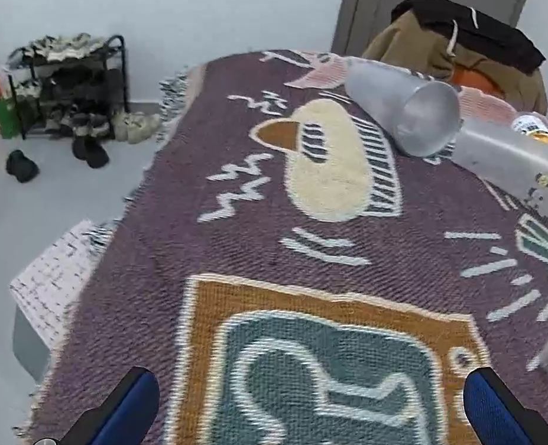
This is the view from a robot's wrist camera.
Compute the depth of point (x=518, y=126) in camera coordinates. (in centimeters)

41

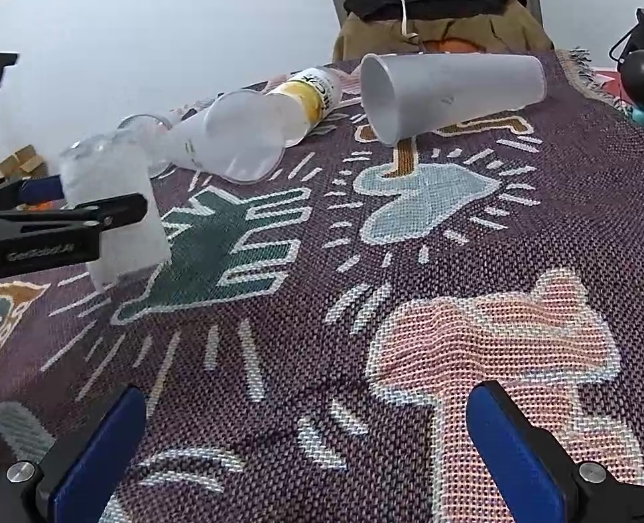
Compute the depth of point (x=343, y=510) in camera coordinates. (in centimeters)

13

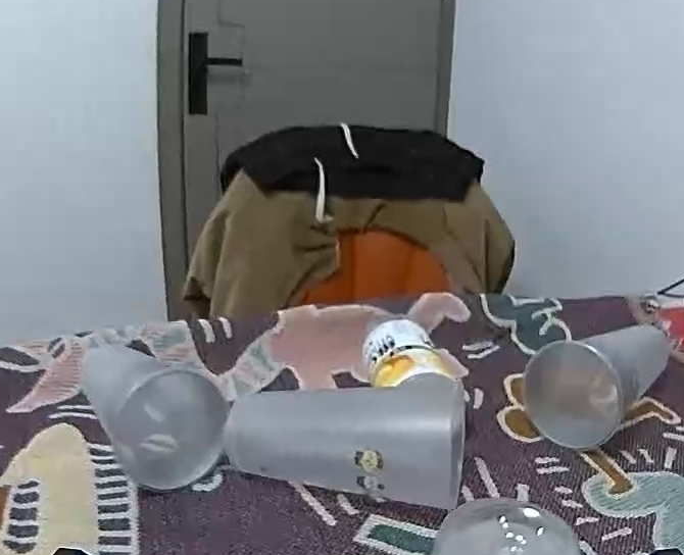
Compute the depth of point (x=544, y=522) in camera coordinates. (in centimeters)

23

